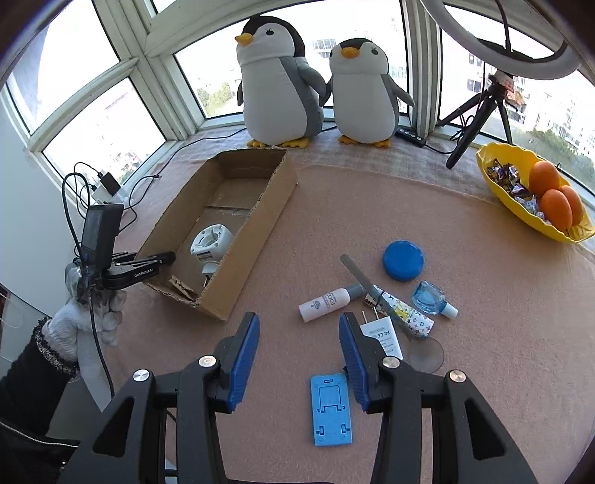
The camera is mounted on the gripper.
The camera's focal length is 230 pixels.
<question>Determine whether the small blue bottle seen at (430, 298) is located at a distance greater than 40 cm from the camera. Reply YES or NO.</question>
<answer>NO</answer>
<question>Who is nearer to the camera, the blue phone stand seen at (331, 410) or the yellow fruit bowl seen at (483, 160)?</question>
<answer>the blue phone stand</answer>
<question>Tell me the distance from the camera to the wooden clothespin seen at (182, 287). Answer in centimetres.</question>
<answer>29.7 cm</answer>
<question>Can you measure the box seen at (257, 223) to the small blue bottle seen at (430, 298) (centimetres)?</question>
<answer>22.2 cm</answer>
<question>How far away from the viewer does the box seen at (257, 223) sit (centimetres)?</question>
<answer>28.4 cm</answer>
